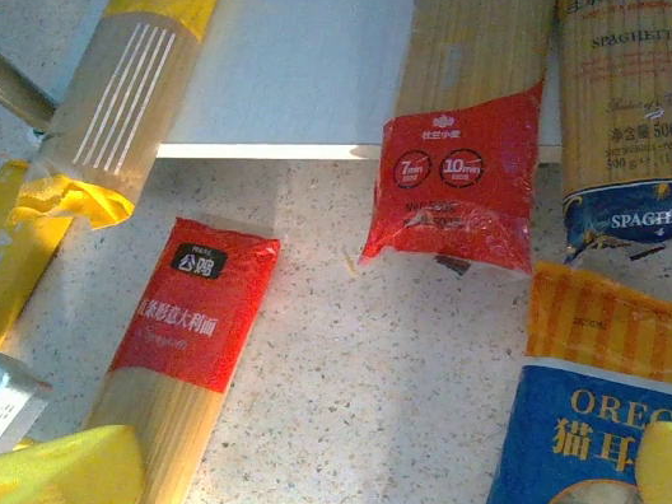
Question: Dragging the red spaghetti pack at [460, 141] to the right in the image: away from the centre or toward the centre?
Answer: away from the centre

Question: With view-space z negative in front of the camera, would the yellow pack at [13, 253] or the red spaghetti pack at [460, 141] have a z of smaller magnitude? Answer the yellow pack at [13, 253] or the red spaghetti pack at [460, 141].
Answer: the red spaghetti pack

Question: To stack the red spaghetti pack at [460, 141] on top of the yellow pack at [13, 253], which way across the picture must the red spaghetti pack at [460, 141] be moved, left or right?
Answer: left

